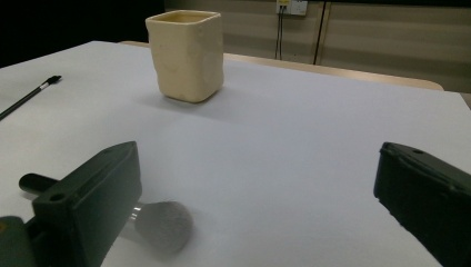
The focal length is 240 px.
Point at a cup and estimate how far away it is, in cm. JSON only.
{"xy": [186, 30], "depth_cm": 28.2}
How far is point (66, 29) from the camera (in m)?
0.900
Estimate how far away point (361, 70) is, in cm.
142.2
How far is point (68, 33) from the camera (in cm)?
91.1
